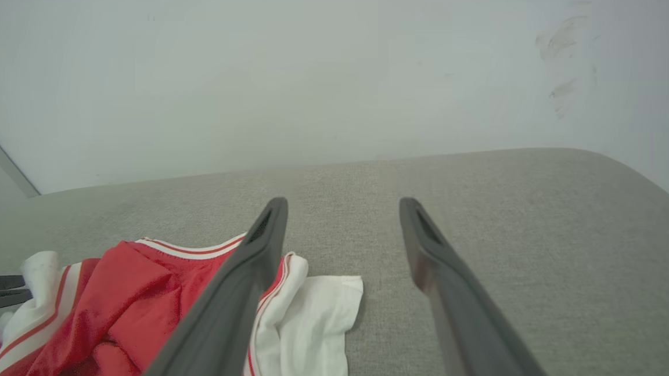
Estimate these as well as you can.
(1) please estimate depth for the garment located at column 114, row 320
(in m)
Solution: 0.214 m.
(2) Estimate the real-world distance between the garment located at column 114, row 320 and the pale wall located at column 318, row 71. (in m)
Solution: 0.489 m.
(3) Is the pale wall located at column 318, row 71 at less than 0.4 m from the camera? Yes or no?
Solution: No.
